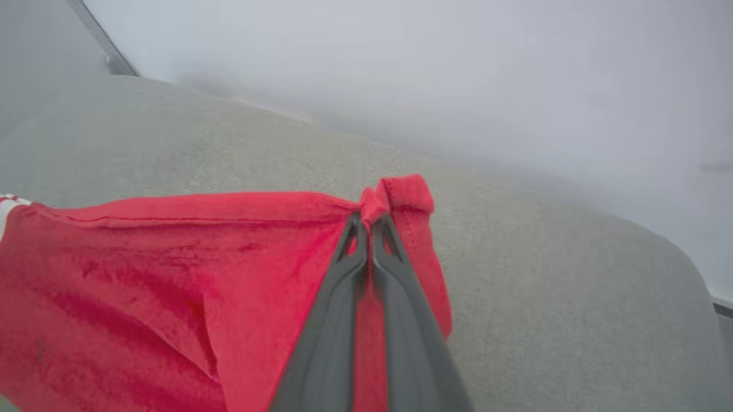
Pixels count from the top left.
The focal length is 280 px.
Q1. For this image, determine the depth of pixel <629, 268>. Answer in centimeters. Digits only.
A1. 31.6

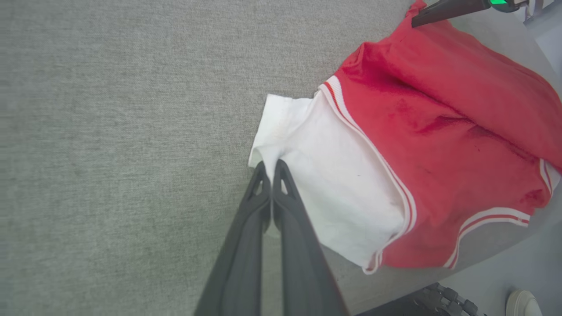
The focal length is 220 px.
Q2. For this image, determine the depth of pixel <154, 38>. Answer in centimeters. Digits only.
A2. 15.0

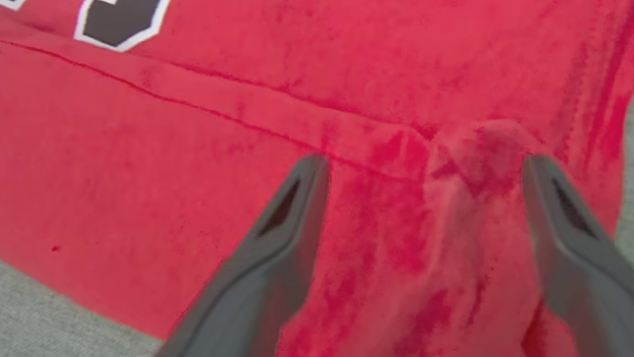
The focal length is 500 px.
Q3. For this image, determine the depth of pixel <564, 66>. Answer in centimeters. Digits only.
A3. 11.6

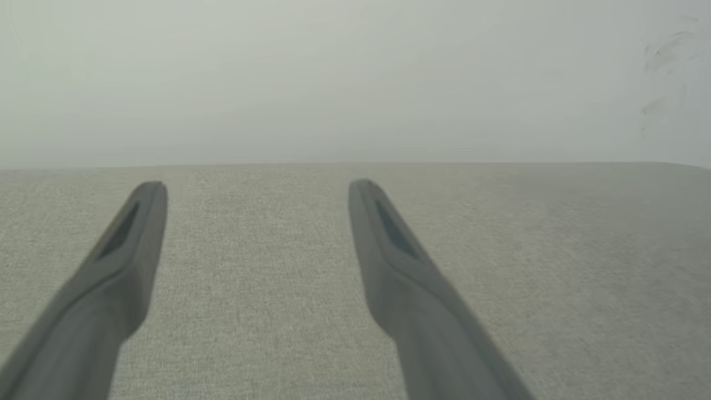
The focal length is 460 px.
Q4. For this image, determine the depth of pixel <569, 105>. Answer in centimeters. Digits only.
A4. 80.2

